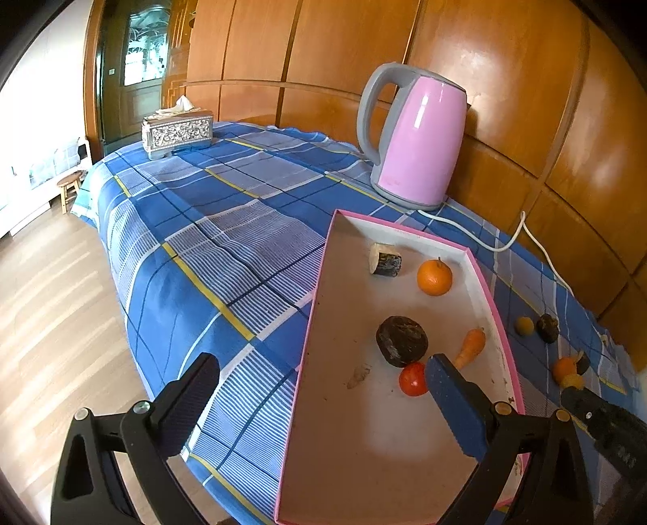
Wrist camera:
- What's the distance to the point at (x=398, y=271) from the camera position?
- 268 millimeters.
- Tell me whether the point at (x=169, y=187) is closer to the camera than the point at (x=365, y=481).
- No.
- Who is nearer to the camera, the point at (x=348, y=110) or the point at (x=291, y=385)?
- The point at (x=291, y=385).
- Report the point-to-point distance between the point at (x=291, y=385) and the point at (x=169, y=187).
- 364 millimeters.
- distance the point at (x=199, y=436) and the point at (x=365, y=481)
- 139 millimeters.
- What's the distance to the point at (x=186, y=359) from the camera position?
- 181 millimeters.
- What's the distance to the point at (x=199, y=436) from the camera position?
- 163 millimeters.
